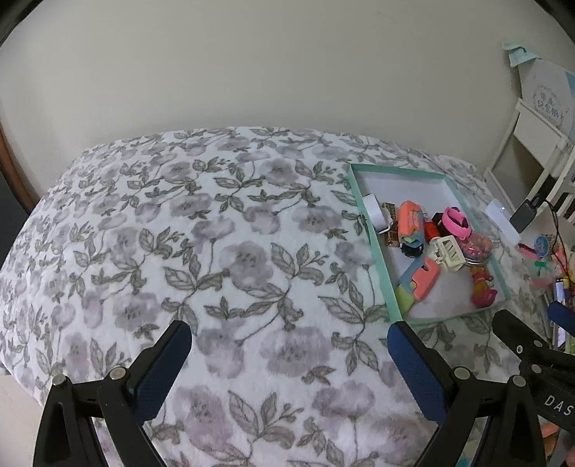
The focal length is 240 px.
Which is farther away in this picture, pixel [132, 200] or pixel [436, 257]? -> pixel [132, 200]
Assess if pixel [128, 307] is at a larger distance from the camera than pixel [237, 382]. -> yes
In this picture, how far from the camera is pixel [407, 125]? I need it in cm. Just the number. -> 52.5
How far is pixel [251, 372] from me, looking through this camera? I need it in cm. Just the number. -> 22.4
